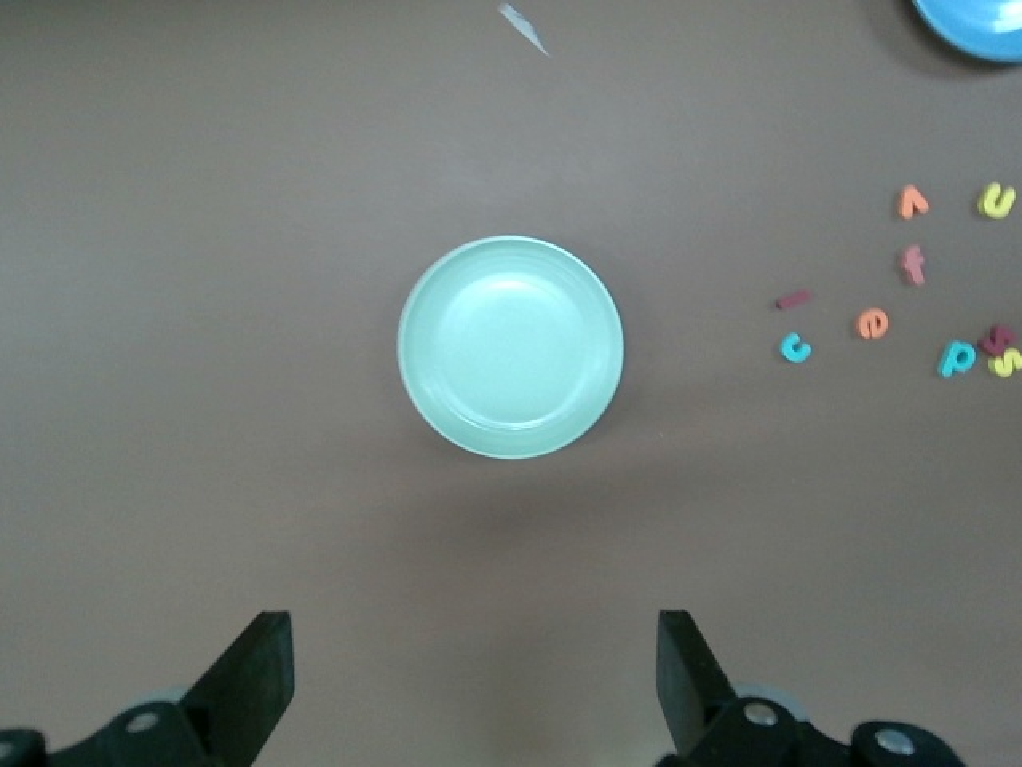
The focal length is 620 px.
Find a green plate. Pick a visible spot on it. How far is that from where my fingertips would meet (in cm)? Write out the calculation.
Where the fingertips would meet: at (477, 624), depth ≈ 16.4 cm
Green plate: at (508, 334), depth ≈ 56.2 cm
Ahead = object depth - fingertip depth = 56.2 - 16.4 = 39.8 cm
Right of the fingertips ≈ 0.4 cm
Down from the fingertips ≈ -11.3 cm
Straight-line distance = sqrt(ahead^2 + right^2 + down^2) = sqrt(39.8^2 + 0.4^2 + (-11.3)^2) = 41.4 cm
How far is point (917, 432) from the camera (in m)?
0.573
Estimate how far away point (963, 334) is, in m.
0.557
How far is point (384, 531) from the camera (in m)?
0.604
